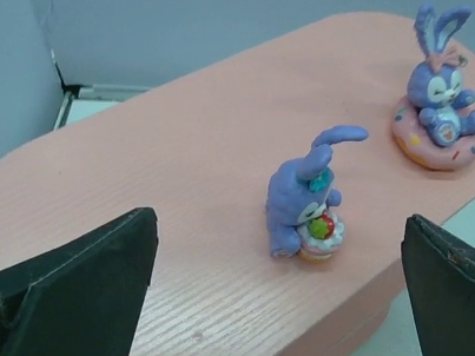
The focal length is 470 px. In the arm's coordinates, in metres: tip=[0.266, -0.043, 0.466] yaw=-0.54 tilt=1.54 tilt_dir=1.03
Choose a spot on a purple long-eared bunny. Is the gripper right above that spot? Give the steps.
Purple long-eared bunny: at (299, 190)
Where the gripper would land: (259, 329)
Error right in the picture ~ 0.013 m
Error up in the picture ~ 0.047 m
Picture right, in the arm's axes = (cos(yaw), sin(yaw)) = (cos(-0.54), sin(-0.54)) = (0.858, -0.514)
Picture up, in the arm's axes = (-sin(yaw), cos(yaw)) = (0.514, 0.858)
Move = error right * picture right + error up * picture up = 0.013 * (0.858, -0.514) + 0.047 * (0.514, 0.858) = (0.035, 0.034) m
New position = tip + move = (0.266, -0.043) + (0.035, 0.034) = (0.301, -0.009) m
Length of the move = sqrt(0.035**2 + 0.034**2) = 0.049 m
Lined up (within 0.02 m)? 0.049 >= 0.02, so no
